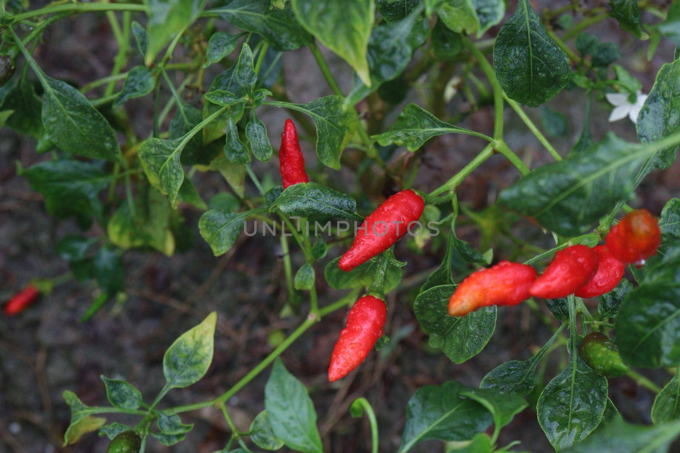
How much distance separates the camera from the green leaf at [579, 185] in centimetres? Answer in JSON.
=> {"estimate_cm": 20.7}
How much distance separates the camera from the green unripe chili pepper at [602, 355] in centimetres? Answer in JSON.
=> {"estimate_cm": 24.1}
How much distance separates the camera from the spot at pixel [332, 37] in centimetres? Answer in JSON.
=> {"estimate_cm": 20.0}
